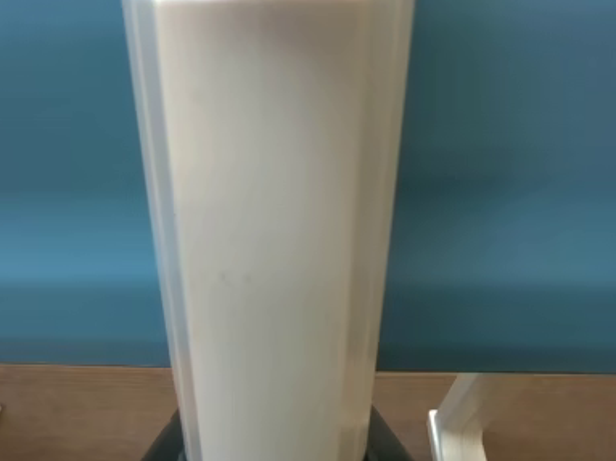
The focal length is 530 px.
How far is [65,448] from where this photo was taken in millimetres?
303

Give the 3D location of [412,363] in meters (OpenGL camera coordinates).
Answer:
(0.018, -0.023, -0.090)

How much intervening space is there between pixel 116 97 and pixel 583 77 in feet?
0.218

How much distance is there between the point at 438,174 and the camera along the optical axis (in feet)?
0.265

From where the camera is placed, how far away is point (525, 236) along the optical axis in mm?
83

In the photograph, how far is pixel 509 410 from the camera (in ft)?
1.043

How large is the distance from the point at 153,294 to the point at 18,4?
0.158 ft

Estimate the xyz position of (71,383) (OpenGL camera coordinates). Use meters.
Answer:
(-0.158, -0.102, -0.339)

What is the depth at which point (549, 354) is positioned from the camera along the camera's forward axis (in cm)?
8.8

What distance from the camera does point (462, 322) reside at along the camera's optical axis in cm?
8.6

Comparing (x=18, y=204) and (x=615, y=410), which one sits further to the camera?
(x=615, y=410)

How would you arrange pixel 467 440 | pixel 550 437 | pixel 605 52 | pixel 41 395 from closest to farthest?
pixel 605 52
pixel 467 440
pixel 550 437
pixel 41 395

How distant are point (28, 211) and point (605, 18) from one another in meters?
0.090

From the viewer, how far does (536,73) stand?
7.5 cm

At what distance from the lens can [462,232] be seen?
0.272 ft

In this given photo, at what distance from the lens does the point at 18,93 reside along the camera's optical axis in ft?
0.257

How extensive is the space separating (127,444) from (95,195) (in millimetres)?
268

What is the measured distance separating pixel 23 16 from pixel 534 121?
75 millimetres

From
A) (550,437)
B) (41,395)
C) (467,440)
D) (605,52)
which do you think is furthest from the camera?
(41,395)

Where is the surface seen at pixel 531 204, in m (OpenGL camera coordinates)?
(0.034, 0.004, -0.082)

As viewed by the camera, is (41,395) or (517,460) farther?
(41,395)

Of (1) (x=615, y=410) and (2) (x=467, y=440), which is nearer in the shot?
(2) (x=467, y=440)
